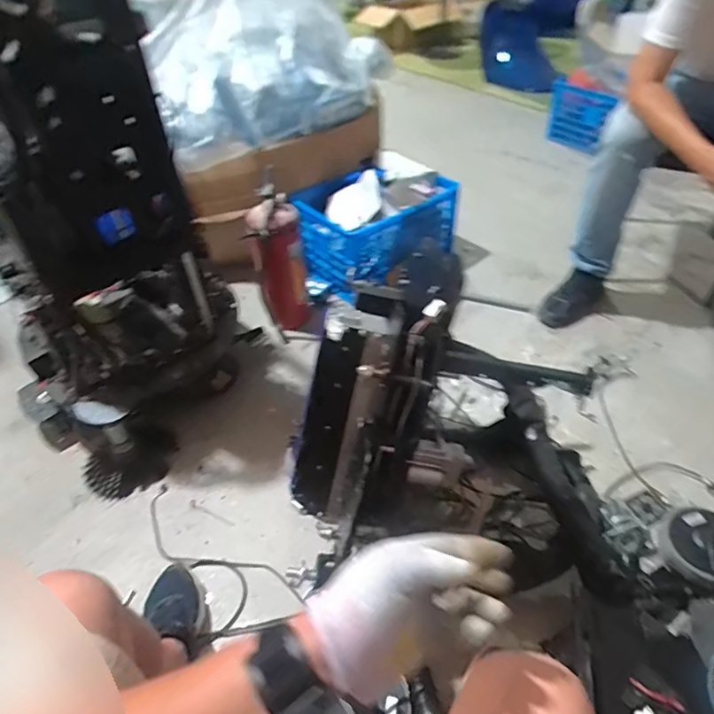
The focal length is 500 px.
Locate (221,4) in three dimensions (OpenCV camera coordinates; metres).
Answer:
(-0.428, -1.109, 1.590)

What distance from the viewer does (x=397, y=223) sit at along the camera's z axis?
1.59 m

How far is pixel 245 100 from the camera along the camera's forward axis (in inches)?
59.02

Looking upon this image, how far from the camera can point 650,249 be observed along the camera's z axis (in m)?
1.86

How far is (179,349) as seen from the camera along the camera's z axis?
1.27m

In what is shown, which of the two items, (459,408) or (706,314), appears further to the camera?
(706,314)

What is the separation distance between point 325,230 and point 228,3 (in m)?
0.76

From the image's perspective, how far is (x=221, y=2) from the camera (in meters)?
1.59

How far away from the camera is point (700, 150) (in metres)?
1.04

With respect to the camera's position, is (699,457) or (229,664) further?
(699,457)

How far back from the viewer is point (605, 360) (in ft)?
4.52

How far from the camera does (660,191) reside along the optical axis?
1.82 meters

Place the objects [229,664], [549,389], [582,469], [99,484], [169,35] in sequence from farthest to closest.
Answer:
[169,35] > [549,389] > [99,484] > [582,469] > [229,664]

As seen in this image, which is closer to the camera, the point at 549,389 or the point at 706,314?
the point at 549,389

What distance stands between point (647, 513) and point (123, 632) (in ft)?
3.23

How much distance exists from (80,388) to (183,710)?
98.1 centimetres

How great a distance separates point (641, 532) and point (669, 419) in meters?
0.37

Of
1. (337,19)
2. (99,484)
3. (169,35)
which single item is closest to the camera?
(99,484)

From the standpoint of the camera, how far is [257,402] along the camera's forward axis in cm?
135.3

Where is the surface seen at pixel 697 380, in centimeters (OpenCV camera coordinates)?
(88.5, 6.1, 131.2)

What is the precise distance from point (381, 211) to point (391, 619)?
1.43 m

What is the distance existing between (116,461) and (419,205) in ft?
3.78

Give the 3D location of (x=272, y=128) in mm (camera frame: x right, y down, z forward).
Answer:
(-268, -725, 1599)
